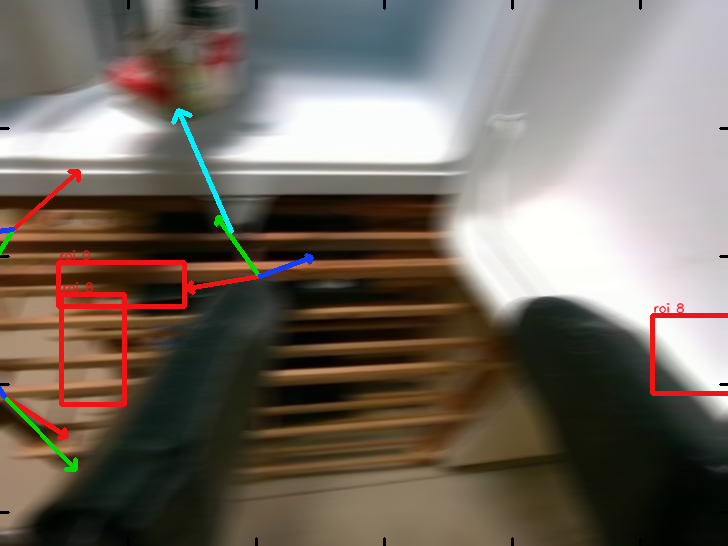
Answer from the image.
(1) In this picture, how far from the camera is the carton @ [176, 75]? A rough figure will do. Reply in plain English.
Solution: Estimated at 12 in.
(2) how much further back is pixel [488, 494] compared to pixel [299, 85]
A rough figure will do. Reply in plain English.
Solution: 19 in.
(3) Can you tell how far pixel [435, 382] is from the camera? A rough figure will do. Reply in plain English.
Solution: It's roughly 29 in from the lens.
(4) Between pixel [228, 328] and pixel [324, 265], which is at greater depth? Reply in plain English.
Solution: Pixel [324, 265] is farther.
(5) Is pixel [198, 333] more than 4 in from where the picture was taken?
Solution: Nope.
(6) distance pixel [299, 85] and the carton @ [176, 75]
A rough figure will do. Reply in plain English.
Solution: 4 in or so.
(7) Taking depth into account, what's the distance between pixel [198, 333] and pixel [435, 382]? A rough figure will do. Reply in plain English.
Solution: Looks like 27 in.
